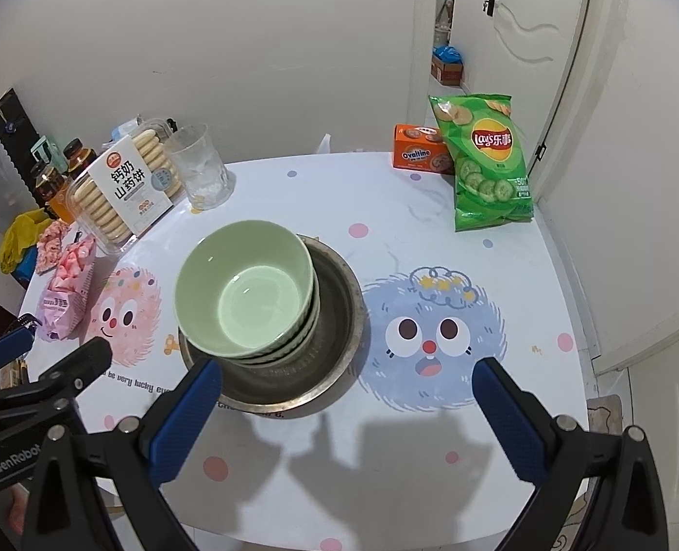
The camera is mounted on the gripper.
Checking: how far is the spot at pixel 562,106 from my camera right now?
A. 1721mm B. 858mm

B

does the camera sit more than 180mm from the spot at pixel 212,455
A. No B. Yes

B

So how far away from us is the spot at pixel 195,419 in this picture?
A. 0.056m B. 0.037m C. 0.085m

C

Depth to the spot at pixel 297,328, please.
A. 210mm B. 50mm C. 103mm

A

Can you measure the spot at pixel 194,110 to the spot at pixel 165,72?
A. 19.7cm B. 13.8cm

A

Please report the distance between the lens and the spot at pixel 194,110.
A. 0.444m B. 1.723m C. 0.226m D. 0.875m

D

